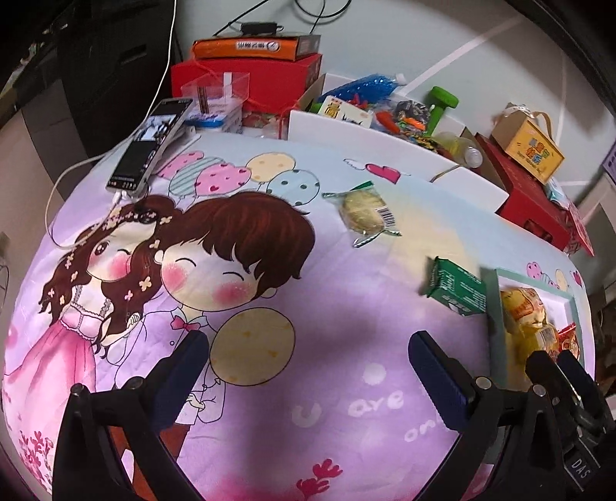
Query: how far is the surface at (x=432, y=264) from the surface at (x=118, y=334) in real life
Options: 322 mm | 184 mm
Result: 322 mm
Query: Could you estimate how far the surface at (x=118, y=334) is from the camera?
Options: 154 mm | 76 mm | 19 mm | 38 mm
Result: 154 mm
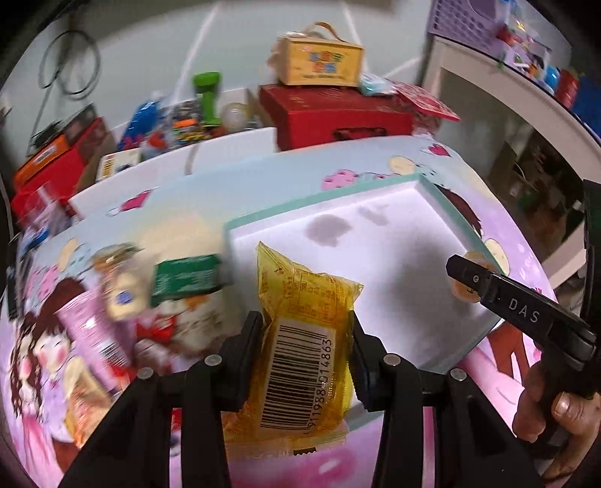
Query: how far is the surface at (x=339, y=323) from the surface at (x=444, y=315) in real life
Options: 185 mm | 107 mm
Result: 185 mm
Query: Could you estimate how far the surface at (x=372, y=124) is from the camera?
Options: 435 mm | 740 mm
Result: 435 mm
